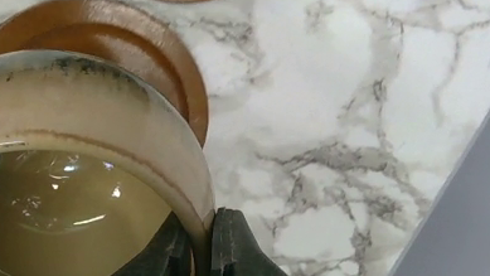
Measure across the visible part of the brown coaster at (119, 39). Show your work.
Physical size ≈ 8.9 cm
Edge pixels: (11, 17), (204, 90)
Size in pixels = √((204 - 11)² + (90 - 17)²) = 206 px
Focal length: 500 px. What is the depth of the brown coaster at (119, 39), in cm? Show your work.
Distance = focal length · physical size / size in pixels = 500 · 8.9 / 206 = 21.6 cm
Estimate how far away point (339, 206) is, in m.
0.303
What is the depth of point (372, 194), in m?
0.308
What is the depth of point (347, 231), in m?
0.312
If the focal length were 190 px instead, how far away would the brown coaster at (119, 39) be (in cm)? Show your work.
Distance = focal length · physical size / size in pixels = 190 · 8.9 / 206 = 8.2 cm
